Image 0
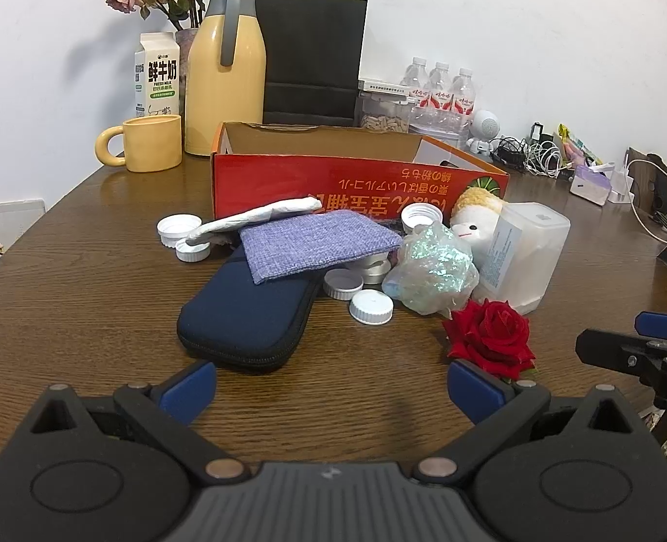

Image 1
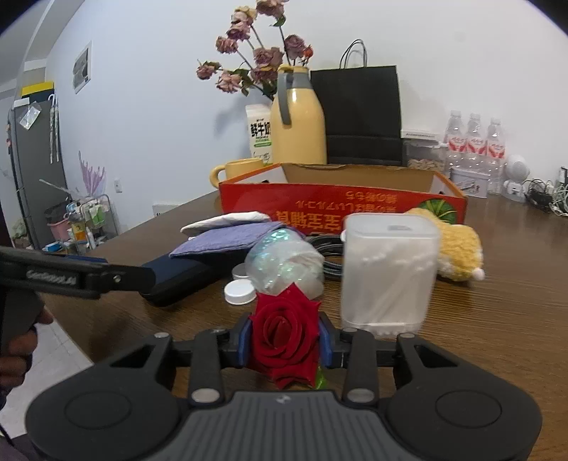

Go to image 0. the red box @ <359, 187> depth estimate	0.346 metres
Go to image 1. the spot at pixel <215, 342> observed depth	0.087 metres
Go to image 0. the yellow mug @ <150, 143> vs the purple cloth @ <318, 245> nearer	the purple cloth
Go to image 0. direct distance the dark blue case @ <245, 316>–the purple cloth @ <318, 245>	0.068 metres
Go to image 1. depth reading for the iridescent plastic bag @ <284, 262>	0.191 metres
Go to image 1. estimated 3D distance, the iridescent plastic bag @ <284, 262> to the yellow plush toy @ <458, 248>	0.164 metres
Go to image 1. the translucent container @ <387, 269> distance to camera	0.156 metres
